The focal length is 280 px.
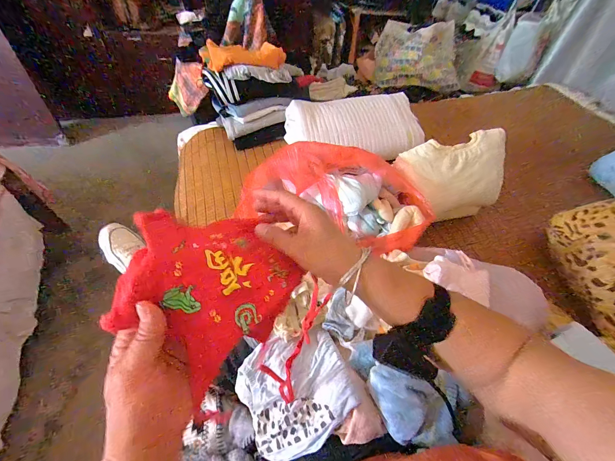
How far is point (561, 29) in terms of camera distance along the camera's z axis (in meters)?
1.46

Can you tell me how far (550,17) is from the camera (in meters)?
1.49

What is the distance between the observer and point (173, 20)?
66.08 inches

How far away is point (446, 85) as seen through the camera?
138.1cm

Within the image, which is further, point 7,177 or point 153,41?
point 153,41

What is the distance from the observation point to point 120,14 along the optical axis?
1.61 m

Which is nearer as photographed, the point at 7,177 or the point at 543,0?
the point at 7,177

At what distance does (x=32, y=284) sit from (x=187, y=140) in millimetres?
825

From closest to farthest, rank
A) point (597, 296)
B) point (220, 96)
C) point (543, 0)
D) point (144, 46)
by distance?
point (597, 296) → point (220, 96) → point (543, 0) → point (144, 46)

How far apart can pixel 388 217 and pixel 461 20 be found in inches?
77.55

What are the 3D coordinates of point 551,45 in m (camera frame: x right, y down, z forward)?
(1.330, -1.009, 1.524)

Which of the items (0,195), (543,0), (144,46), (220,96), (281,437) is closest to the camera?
(281,437)

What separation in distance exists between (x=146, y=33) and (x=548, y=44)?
2.31 metres

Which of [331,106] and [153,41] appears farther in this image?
[153,41]

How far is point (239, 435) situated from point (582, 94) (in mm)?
1947

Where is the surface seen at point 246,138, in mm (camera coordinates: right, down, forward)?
(-217, -325, 990)

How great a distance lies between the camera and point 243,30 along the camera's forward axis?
1030 millimetres

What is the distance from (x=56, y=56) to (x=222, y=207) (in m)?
1.68

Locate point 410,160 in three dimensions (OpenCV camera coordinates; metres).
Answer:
(0.243, -0.165, 0.657)

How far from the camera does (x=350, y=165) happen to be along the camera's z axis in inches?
24.85

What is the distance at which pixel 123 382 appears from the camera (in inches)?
8.18

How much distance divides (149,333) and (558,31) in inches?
87.80

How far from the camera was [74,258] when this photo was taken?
4.177 ft
